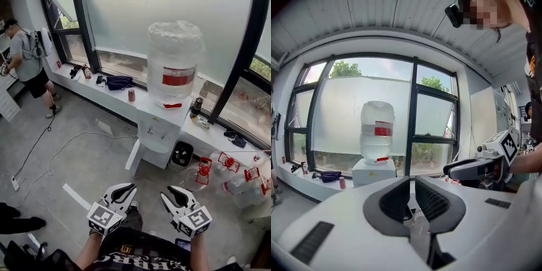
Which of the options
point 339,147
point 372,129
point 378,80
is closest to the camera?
point 372,129

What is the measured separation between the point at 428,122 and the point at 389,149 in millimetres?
878

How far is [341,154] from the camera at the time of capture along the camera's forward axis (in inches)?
41.49

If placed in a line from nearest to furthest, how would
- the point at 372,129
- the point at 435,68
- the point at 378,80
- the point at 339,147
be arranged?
the point at 372,129
the point at 339,147
the point at 378,80
the point at 435,68

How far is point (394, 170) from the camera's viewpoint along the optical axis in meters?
0.538

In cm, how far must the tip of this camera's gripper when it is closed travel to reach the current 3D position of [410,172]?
129.1

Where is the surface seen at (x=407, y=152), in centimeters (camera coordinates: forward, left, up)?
(115.3, -1.8, -24.3)

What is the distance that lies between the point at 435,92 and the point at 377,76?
3.402 ft

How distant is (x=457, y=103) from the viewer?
53.72 inches

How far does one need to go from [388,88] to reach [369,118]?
92.7 centimetres

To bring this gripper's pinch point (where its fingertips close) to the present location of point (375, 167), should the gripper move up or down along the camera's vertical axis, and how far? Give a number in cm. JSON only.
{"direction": "down", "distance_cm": 16.8}

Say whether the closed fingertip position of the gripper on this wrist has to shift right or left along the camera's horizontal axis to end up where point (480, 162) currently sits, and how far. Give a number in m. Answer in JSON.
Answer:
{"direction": "right", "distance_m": 0.145}

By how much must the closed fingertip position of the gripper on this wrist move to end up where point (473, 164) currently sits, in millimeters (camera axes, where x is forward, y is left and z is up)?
(27, -127, -8)

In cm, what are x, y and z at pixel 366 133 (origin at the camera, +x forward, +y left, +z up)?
(53.1, 27.6, 1.7)

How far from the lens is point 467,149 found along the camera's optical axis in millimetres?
1132

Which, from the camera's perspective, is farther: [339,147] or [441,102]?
[441,102]

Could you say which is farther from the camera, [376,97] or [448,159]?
[448,159]

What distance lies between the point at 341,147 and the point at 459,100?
2254 millimetres

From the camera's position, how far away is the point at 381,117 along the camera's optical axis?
556 mm

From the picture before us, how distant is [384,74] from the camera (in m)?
1.183

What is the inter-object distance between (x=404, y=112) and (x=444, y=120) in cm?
74.7

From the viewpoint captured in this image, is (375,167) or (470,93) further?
(470,93)

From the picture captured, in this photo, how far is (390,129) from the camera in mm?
613

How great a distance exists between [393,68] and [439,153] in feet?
5.779

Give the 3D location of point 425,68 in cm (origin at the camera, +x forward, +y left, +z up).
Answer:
(131.9, -35.1, 135.1)

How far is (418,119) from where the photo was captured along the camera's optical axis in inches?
49.06

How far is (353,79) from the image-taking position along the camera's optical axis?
1.086 metres
